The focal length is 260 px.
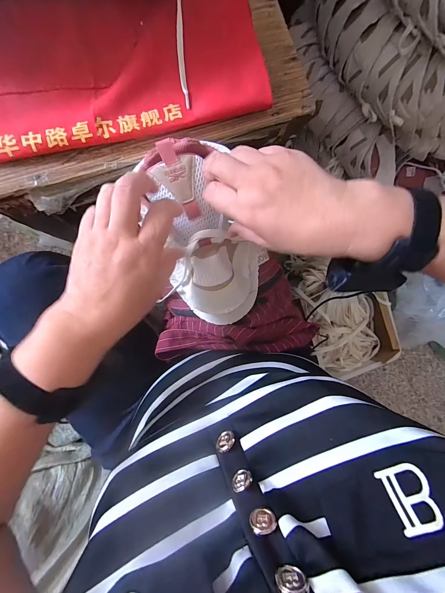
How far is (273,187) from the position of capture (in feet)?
0.694

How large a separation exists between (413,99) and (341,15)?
19.5 cm

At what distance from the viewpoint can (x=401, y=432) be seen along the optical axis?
18.0 cm

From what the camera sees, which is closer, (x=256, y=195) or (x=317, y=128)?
(x=256, y=195)

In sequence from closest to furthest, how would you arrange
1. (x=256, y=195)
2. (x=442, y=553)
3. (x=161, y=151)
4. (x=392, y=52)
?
(x=442, y=553)
(x=256, y=195)
(x=161, y=151)
(x=392, y=52)

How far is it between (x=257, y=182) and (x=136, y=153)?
18.5cm

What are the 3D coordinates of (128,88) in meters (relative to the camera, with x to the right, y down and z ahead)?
(-0.110, -0.243, 0.305)

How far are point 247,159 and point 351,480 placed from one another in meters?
0.251

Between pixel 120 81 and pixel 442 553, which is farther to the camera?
pixel 120 81

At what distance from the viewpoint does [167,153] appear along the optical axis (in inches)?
10.59

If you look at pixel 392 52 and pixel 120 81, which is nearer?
pixel 120 81

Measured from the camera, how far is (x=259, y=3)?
0.328m

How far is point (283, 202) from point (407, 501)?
21.4cm

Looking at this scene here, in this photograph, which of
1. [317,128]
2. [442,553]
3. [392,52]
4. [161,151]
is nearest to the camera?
[442,553]

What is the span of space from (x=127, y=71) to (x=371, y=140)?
1.712 feet

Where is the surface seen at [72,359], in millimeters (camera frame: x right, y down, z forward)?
(-122, 51, 214)

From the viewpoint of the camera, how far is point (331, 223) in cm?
20.2

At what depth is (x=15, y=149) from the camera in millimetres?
284

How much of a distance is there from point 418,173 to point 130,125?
859 millimetres

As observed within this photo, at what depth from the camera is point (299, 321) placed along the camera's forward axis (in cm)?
39.2

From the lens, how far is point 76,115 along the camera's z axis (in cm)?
29.5

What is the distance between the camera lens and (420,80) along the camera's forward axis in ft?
1.497

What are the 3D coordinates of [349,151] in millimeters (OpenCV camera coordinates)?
(299, -342, 618)
